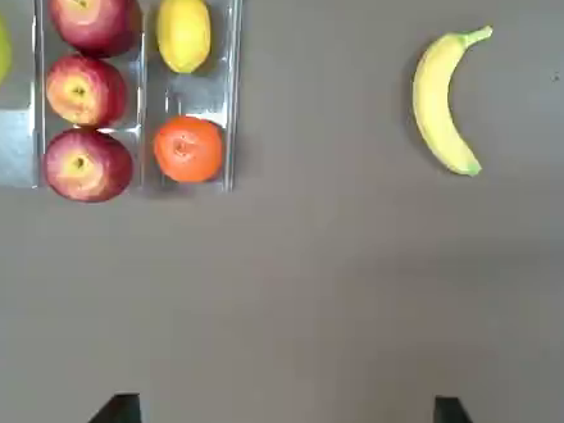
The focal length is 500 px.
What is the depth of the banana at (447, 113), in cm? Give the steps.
Actual span ≈ 15.2 cm
Endpoints: (443, 165), (454, 32)
Apparent span = √((454 − 443)² + (165 − 32)²) = 133 px
Distance = focal length × actual span / apparent span = 500 × 15.2 / 133 = 57.1 cm
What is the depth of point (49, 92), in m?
0.46
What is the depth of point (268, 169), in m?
0.62
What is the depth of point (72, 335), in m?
0.67
